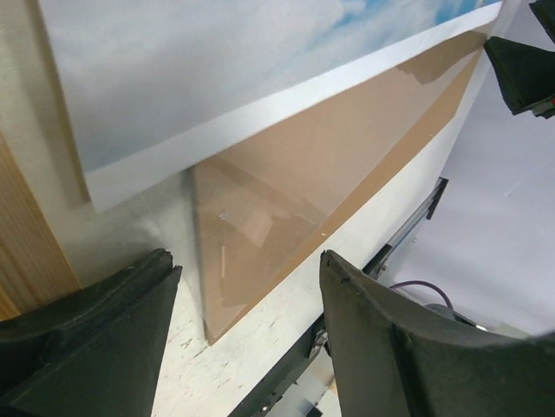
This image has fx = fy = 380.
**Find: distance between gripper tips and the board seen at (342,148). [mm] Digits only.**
119

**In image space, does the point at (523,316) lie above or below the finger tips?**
below

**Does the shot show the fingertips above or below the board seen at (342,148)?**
below

